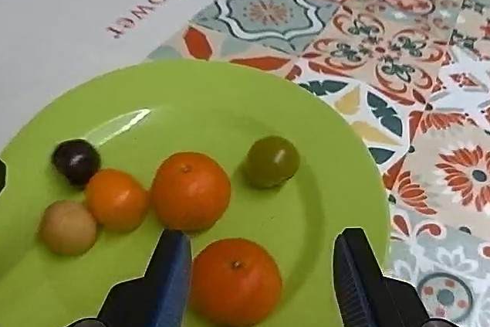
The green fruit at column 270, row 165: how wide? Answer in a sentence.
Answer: The width across the green fruit at column 270, row 165 works out to 30 mm.
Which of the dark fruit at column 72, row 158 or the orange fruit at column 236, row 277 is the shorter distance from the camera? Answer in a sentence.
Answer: Between the dark fruit at column 72, row 158 and the orange fruit at column 236, row 277, the one that comes first in depth is the orange fruit.
